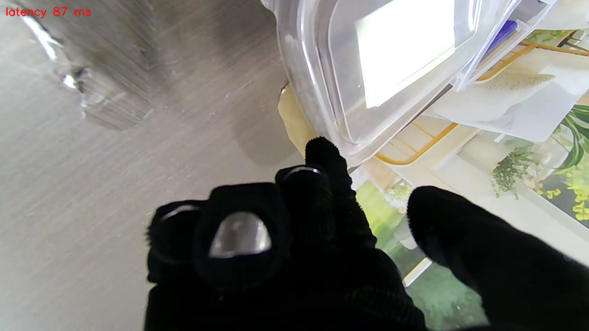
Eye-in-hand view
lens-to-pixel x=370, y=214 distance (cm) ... 49.3
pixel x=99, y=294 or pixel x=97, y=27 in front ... pixel x=97, y=27
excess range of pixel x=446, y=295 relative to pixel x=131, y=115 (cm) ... 27.7
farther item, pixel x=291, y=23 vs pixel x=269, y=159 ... pixel x=269, y=159
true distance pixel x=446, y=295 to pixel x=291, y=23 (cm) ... 49.0
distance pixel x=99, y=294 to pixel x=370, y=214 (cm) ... 41.8
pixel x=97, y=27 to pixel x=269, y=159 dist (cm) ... 18.7
